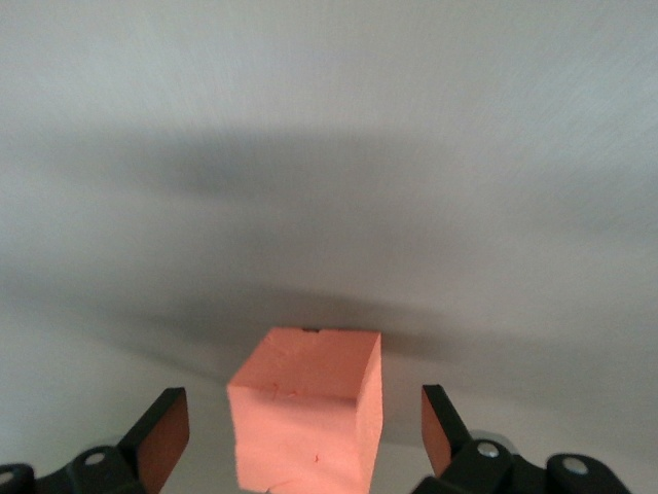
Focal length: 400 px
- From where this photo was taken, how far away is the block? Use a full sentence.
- The depth of the block is 0.163 m.
